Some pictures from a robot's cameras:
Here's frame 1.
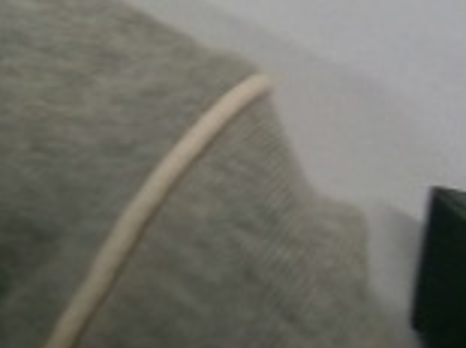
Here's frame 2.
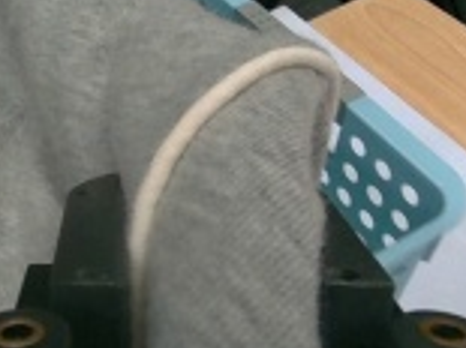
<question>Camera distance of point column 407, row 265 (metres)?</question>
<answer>~0.250 meters.</answer>
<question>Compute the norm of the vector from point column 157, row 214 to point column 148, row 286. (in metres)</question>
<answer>~0.010 meters.</answer>
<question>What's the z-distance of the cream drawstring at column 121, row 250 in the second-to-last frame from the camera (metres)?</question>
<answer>~0.081 meters.</answer>
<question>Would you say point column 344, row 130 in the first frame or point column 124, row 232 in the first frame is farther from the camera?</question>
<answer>Point column 344, row 130 in the first frame.</answer>
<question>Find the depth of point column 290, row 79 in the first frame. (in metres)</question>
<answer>~0.122 meters.</answer>
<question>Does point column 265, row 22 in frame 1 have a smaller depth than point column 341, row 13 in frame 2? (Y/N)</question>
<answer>Y.</answer>
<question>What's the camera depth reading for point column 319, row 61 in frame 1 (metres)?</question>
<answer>~0.122 meters.</answer>
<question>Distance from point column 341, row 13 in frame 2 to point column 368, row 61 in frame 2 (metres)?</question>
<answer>~0.053 meters.</answer>
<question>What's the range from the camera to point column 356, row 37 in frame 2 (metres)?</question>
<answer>~0.461 meters.</answer>
